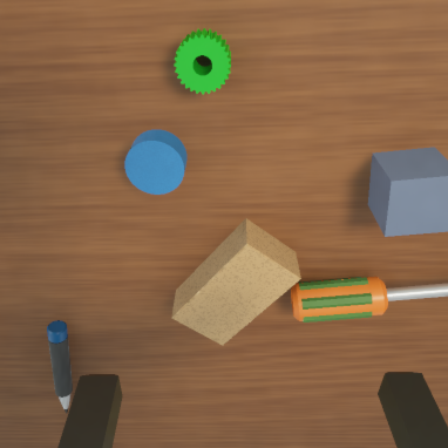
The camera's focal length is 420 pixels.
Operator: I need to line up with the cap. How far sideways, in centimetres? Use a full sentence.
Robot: Centering the tool tip on the cap calls for a sideways translation of 3.9 centimeters to the left.
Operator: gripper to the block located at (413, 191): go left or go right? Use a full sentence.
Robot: To bring the tool in line with the block located at (413, 191), nudge it right.
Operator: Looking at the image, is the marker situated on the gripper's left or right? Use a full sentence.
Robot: The marker is positioned to the gripper's left.
